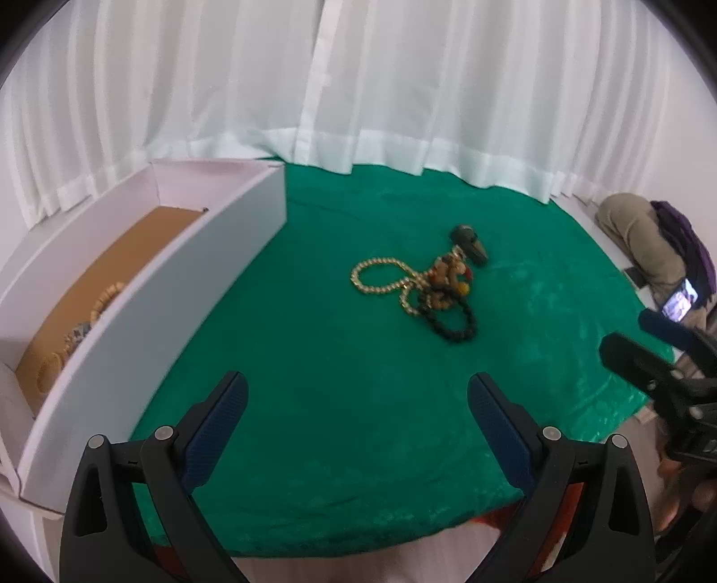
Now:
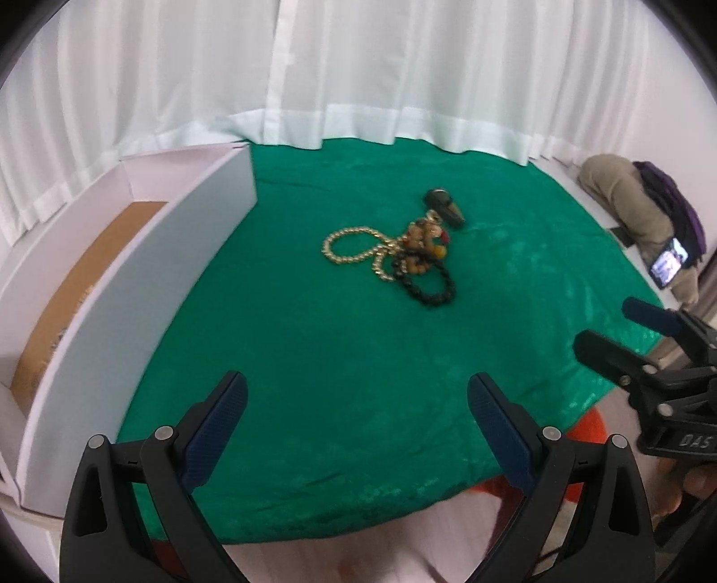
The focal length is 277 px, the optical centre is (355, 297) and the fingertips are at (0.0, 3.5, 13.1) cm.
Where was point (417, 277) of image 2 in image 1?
[441, 313]
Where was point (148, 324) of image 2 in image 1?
[171, 334]
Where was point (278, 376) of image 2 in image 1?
[301, 398]
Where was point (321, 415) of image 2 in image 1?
[342, 440]
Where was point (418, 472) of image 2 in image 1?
[432, 499]
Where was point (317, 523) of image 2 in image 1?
[330, 543]
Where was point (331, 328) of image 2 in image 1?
[356, 357]
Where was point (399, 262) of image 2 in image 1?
[424, 296]
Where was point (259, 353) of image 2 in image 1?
[282, 374]
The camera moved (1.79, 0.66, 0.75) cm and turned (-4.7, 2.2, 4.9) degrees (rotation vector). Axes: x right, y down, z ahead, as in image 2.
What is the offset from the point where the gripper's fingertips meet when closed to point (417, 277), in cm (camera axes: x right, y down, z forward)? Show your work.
In image 1: (441, 313)
Lens distortion: too large to triangulate
Estimated depth ~ 30.9 cm
Right of the camera = (x - centre x) * depth / focal length = (417 - 355) * 30.9 / 277 = 6.9 cm
Down from the camera = (y - centre y) * depth / focal length = (277 - 297) * 30.9 / 277 = -2.2 cm
Offset = (right, down, depth) - fingertips = (6.9, -2.2, 30.9) - (0.0, 3.5, 13.1) = (6.9, -5.7, 17.8) cm
Is that point where the fingertips would close? no
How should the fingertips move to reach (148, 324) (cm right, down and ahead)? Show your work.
In image 1: (171, 334)
Lens distortion: too large to triangulate
Estimated depth ~ 21.3 cm
Right of the camera ~ -20.2 cm
Down from the camera ~ 2.6 cm
Offset = (right, down, depth) - fingertips = (-20.2, 2.6, 21.3) - (0.0, 3.5, 13.1) = (-20.2, -0.9, 8.2) cm
Is that point where the fingertips would close? no
